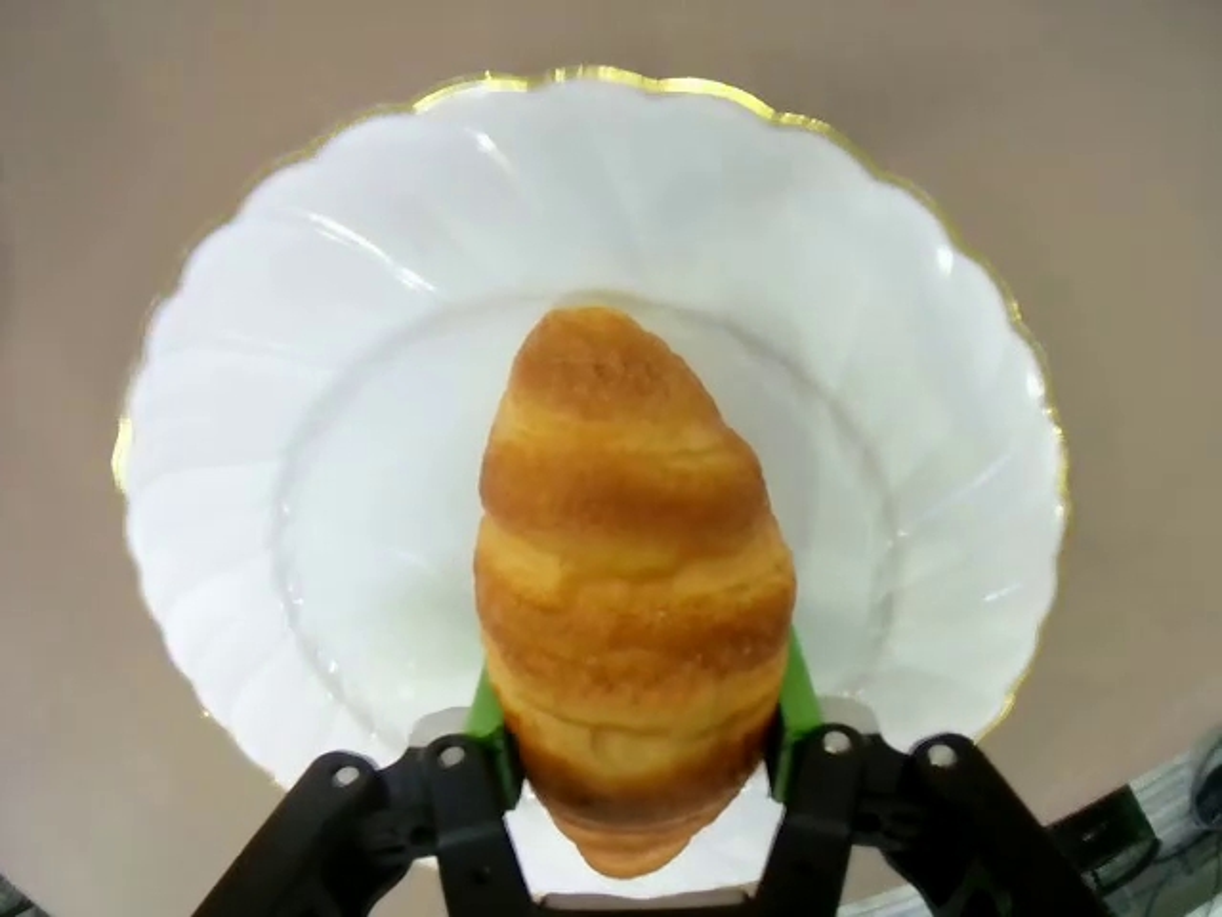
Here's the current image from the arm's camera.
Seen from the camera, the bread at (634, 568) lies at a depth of 3.9 in.
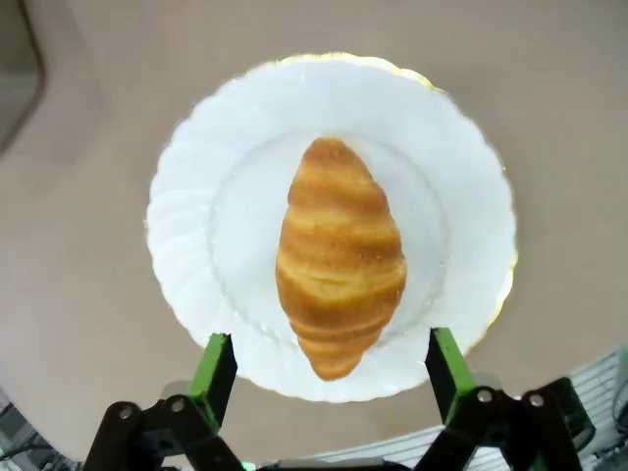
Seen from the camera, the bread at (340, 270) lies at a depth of 6.4 in.
